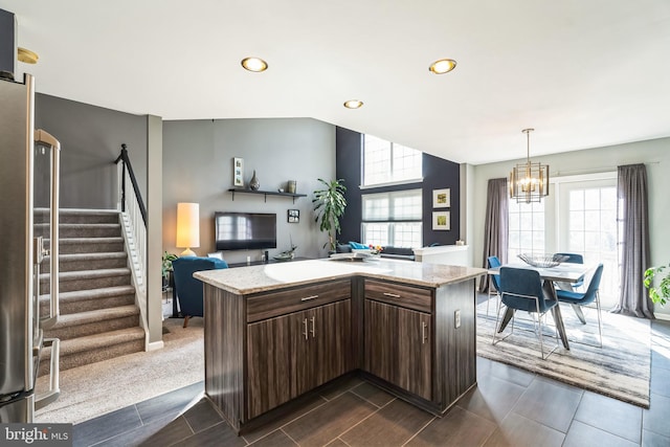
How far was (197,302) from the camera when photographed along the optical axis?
3.55 meters

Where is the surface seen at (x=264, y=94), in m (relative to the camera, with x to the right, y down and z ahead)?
(-0.60, -1.10, 2.58)

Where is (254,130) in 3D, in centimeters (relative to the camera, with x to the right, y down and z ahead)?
(-177, -206, 666)

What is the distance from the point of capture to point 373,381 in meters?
2.34

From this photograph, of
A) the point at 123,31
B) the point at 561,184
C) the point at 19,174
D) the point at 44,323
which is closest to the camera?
the point at 19,174

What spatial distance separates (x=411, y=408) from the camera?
2.05 metres

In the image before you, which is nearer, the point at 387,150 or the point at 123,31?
the point at 123,31

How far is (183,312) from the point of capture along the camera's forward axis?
362cm

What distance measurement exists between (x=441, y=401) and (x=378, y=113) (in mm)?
2542

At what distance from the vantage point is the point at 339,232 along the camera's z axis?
852cm

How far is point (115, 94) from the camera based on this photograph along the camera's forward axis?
8.39ft

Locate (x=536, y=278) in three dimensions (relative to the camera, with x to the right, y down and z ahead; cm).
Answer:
(189, 52, 283)

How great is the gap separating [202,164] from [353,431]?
5444 millimetres

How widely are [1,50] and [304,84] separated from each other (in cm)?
170

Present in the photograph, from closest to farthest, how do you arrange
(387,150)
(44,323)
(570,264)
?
(44,323) < (570,264) < (387,150)

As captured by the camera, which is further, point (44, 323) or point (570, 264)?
point (570, 264)

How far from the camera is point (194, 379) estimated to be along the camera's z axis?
244cm

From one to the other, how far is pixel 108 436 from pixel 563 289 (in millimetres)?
4716

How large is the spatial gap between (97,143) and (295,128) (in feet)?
13.4

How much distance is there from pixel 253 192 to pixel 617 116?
5790 millimetres

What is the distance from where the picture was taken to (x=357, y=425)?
1.88m

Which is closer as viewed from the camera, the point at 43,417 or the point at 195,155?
the point at 43,417

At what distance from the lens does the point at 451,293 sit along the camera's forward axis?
6.80 ft
